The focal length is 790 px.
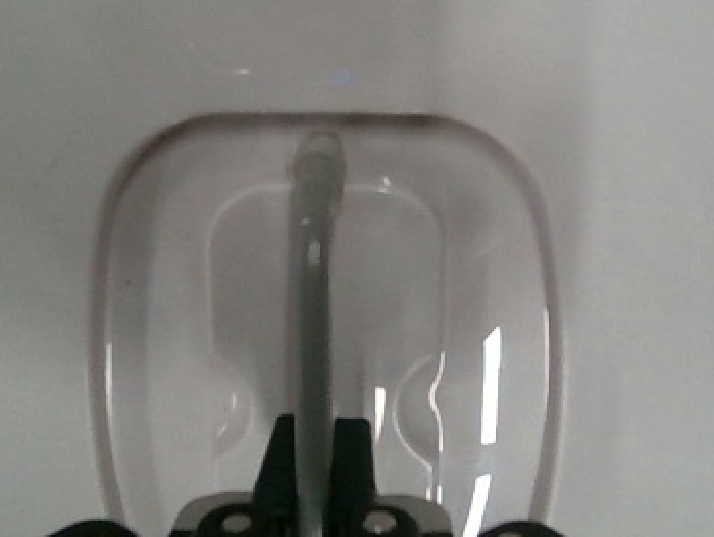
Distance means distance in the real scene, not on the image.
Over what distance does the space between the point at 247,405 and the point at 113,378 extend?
2.9 cm

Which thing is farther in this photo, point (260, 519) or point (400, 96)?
point (400, 96)

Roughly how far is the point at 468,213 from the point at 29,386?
10.0cm

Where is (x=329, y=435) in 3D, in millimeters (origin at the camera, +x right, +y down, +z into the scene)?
(-5, 32, 156)

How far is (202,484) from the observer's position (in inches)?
7.06

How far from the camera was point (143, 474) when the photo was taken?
0.588 ft

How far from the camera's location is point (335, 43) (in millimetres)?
147

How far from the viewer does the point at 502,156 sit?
154 millimetres

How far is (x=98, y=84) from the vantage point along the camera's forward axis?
0.152 metres

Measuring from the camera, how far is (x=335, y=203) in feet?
0.510

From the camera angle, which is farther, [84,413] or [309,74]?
[84,413]

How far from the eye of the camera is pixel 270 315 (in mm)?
164

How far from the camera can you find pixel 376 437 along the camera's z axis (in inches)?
6.80

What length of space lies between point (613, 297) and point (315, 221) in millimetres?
62

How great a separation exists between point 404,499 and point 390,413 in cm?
2.6

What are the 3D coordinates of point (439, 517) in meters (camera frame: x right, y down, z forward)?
(0.014, 0.042, 0.138)

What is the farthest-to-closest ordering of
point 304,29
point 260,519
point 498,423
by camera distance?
point 498,423, point 304,29, point 260,519

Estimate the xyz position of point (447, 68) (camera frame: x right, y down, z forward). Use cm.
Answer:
(1.7, -3.8, 14.8)

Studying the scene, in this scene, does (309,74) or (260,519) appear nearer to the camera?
(260,519)

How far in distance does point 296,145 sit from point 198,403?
0.060 m

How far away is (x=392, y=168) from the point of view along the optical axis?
15.5cm

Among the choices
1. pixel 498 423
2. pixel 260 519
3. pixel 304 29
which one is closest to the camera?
pixel 260 519

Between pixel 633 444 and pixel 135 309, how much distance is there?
4.22 inches
